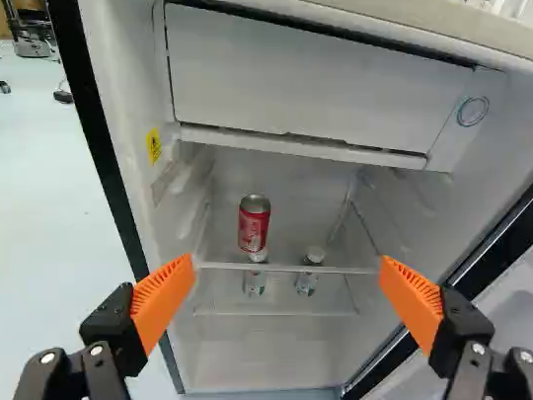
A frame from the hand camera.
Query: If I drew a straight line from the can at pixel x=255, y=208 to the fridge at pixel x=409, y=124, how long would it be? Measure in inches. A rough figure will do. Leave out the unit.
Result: 11
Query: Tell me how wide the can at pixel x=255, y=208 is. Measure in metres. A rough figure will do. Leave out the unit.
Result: 0.05
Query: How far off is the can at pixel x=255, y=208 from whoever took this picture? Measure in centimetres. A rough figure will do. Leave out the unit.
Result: 42
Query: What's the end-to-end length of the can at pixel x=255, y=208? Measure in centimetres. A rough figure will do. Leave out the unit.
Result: 12
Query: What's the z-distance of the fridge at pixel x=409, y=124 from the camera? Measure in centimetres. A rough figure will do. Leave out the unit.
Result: 30
